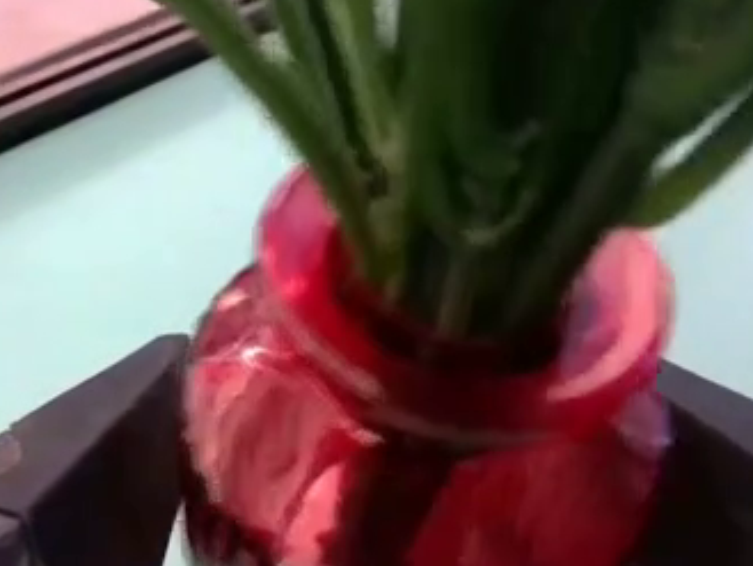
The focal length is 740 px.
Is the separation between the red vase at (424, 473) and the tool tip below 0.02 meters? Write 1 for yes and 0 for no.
0

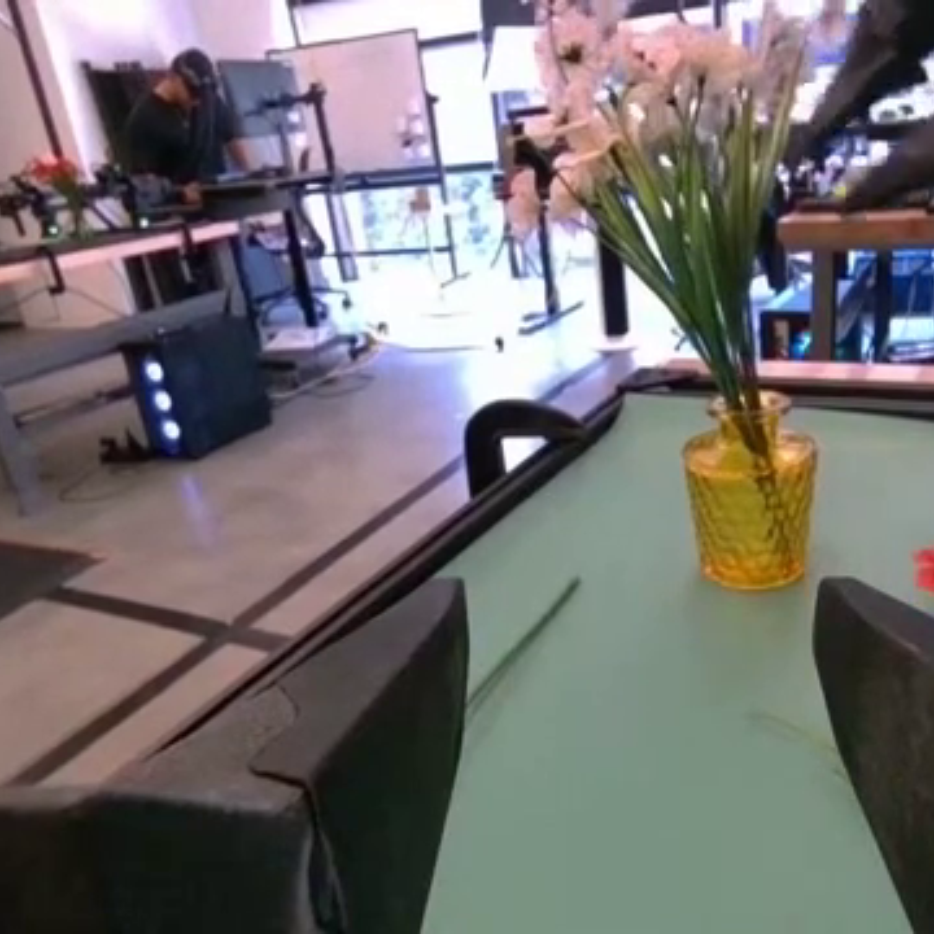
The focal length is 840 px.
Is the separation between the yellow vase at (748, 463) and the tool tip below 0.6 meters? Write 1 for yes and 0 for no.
1

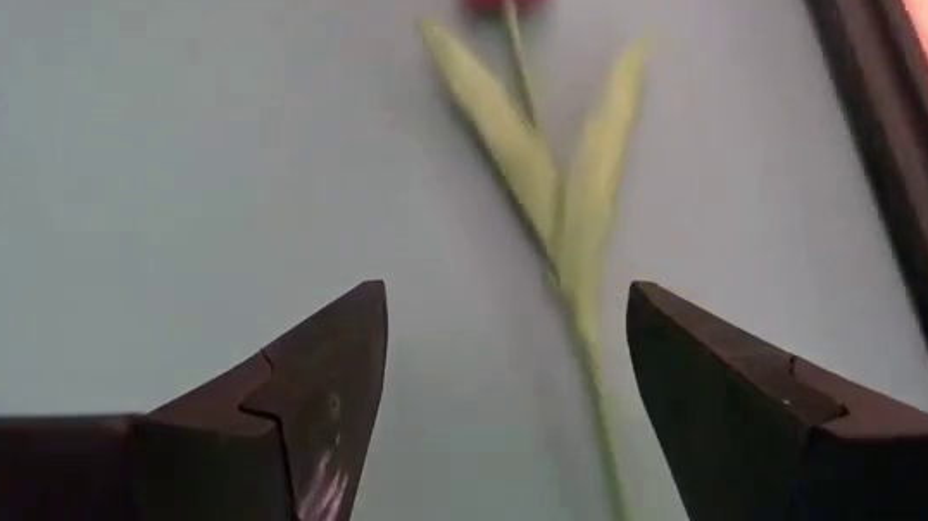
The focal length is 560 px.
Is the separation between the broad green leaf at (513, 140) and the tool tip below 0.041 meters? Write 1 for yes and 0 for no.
0

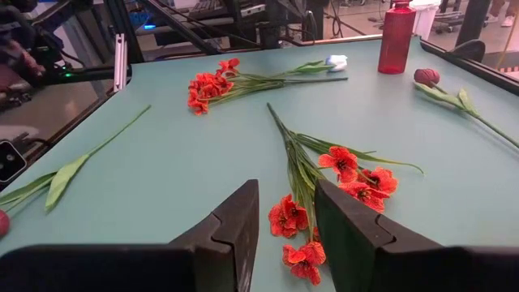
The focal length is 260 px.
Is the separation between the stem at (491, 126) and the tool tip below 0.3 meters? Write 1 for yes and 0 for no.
0

